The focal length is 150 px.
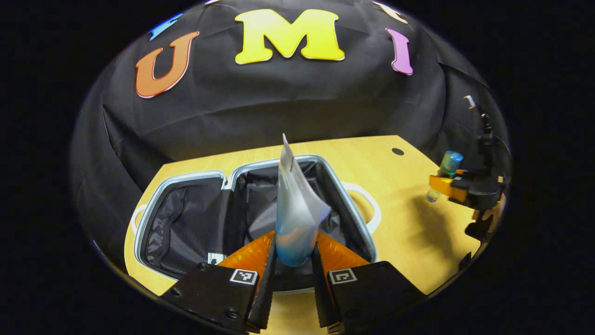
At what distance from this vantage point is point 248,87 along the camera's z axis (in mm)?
351

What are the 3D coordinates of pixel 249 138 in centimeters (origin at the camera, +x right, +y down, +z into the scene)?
(-15.6, -11.6, 46.2)

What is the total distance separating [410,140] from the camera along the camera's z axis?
0.596 meters

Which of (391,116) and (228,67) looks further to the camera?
(391,116)

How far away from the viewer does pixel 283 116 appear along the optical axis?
0.433 m

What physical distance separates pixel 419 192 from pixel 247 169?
1.516 feet

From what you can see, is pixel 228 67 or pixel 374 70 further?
pixel 374 70

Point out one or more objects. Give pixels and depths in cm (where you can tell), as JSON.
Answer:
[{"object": "bottle", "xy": [446, 169]}, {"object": "suitcase", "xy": [186, 218], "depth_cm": 22.1}, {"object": "wooden table", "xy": [409, 223], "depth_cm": 23.8}]

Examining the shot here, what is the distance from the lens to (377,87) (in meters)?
0.402

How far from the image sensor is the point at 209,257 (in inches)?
5.57

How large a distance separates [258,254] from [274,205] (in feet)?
0.652

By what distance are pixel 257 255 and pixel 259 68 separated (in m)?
0.468

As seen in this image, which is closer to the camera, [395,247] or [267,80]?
[395,247]

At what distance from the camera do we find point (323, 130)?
0.495m

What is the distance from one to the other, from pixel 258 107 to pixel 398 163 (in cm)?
49.2

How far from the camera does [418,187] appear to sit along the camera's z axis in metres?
0.319

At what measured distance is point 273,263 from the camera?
0.083m

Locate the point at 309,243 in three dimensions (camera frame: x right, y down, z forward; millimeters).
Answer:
(10, 63, 96)
